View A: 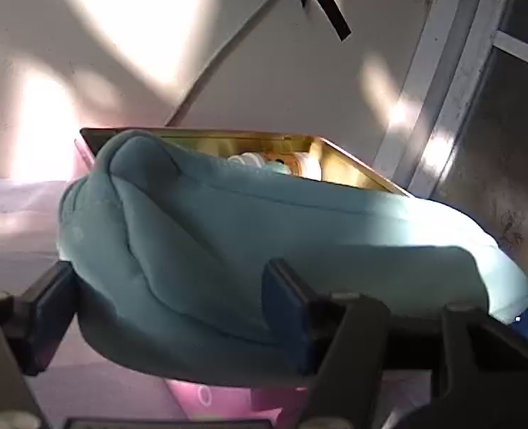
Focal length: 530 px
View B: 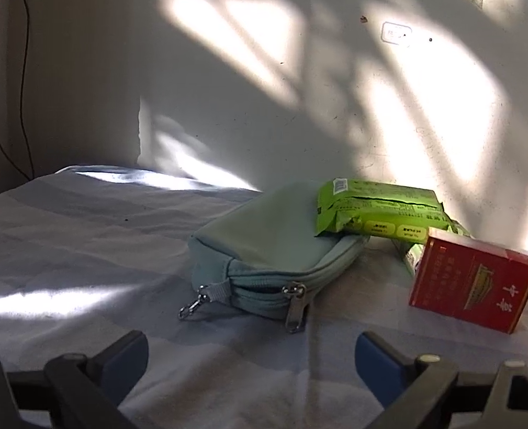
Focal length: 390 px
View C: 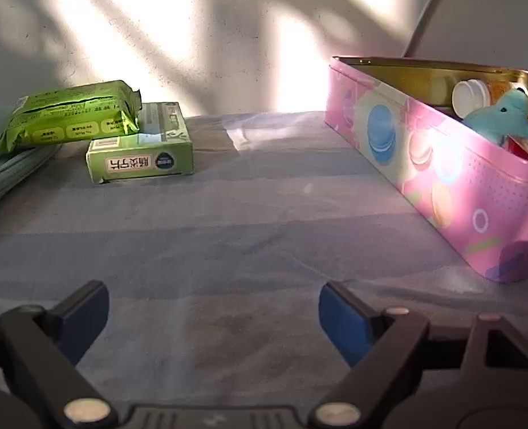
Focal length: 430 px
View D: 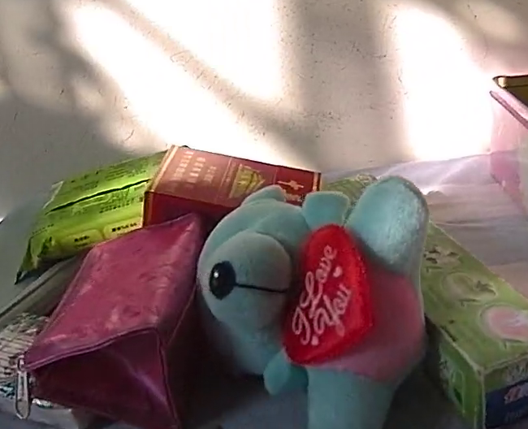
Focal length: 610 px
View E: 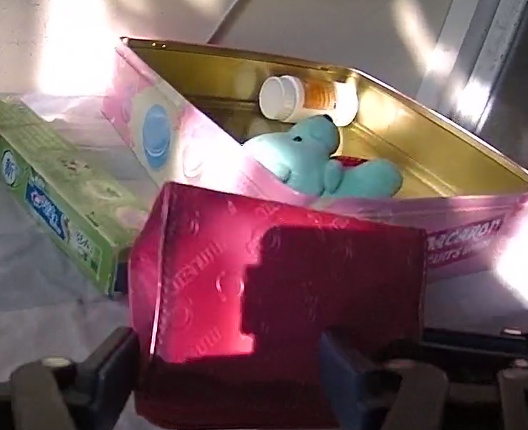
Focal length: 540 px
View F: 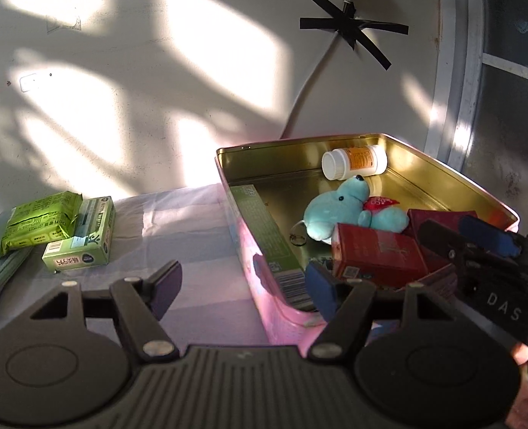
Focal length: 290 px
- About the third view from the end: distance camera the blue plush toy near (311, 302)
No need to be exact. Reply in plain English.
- The z-distance from the camera to the blue plush toy near (311, 302) is 21 cm.
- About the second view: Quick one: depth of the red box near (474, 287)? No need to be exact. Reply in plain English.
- The red box near (474, 287) lies at roughly 24 cm from the camera.
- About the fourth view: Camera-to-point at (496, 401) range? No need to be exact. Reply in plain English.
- The depth of the point at (496, 401) is 19 cm.
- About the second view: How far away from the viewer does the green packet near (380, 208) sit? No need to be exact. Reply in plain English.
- The range from the camera to the green packet near (380, 208) is 32 cm.
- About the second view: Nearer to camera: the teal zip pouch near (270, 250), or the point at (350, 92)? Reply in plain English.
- In the depth comparison of the teal zip pouch near (270, 250) and the point at (350, 92), the closer one is the teal zip pouch near (270, 250).
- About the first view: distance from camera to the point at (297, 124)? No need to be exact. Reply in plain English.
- Along the camera's viewing axis, the point at (297, 124) is 67 cm out.
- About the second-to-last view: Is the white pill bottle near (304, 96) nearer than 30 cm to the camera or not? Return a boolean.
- False
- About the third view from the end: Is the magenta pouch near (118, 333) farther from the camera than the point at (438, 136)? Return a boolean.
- False
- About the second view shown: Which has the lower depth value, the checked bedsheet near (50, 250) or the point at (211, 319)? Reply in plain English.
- Looking at the checked bedsheet near (50, 250) and the point at (211, 319), what sits nearer the lens is the point at (211, 319).
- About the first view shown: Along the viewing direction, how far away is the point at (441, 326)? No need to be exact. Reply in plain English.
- The point at (441, 326) lies at roughly 9 cm from the camera.
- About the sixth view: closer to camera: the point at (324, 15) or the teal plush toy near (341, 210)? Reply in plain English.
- In the depth comparison of the point at (324, 15) and the teal plush toy near (341, 210), the closer one is the teal plush toy near (341, 210).
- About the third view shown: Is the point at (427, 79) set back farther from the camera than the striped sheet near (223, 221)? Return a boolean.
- True
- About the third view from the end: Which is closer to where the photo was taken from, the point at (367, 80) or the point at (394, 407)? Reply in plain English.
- Of the point at (394, 407) and the point at (367, 80), the one nearer the lens is the point at (394, 407).
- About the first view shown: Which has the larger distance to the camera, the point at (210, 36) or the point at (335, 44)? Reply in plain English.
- Between the point at (210, 36) and the point at (335, 44), the one lying at greater depth is the point at (335, 44).
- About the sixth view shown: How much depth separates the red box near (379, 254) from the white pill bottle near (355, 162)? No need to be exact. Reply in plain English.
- Relative to the camera, the white pill bottle near (355, 162) is deeper than the red box near (379, 254) by 20 cm.
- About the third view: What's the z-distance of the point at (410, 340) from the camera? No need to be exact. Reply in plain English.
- From where the picture was taken, the point at (410, 340) is about 9 cm away.
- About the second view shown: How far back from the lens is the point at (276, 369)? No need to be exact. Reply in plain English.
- The camera is separated from the point at (276, 369) by 20 cm.
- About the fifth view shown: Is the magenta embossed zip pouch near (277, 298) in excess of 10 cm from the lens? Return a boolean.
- True
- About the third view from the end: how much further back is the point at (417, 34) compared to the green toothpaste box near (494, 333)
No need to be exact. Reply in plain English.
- Relative to the camera, the point at (417, 34) is deeper than the green toothpaste box near (494, 333) by 24 cm.
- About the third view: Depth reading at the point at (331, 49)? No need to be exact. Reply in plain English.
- Looking through the camera, the point at (331, 49) is about 47 cm away.
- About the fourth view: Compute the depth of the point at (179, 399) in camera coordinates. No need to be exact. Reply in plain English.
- The camera is separated from the point at (179, 399) by 24 cm.
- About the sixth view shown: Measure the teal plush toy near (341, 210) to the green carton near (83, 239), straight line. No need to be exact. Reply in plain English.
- A string stretched from the teal plush toy near (341, 210) to the green carton near (83, 239) would measure 29 cm.
